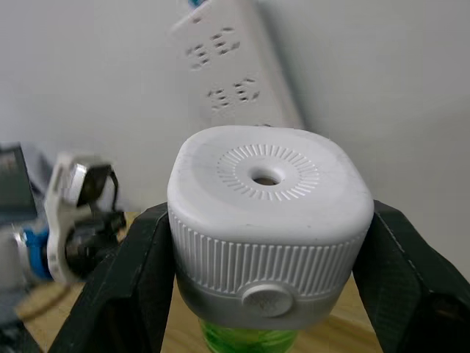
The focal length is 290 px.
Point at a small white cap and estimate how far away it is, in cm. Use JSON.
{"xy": [272, 205], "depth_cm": 7.2}
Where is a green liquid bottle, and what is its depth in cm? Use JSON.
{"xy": [222, 340], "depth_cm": 9.4}
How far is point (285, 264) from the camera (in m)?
0.07
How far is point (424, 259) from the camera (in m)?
0.06
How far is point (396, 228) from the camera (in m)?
0.07
